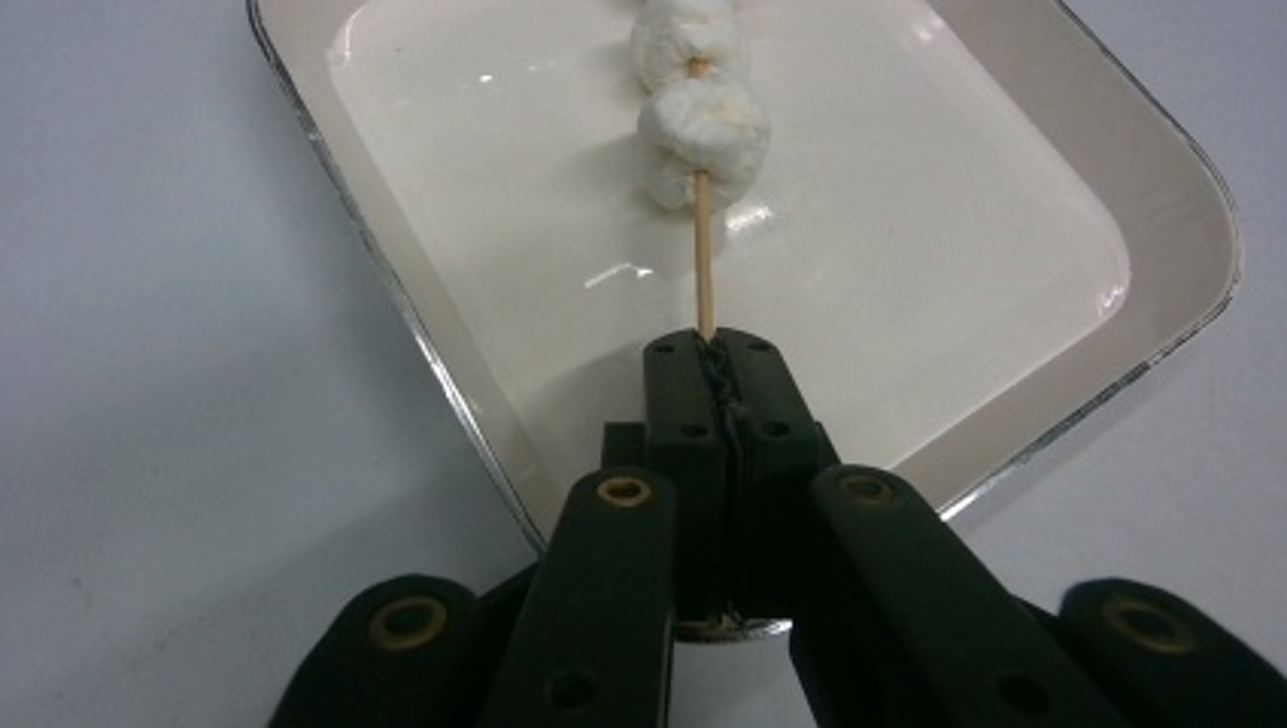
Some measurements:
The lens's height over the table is 11 centimeters.
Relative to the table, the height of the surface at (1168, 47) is 0 centimeters.
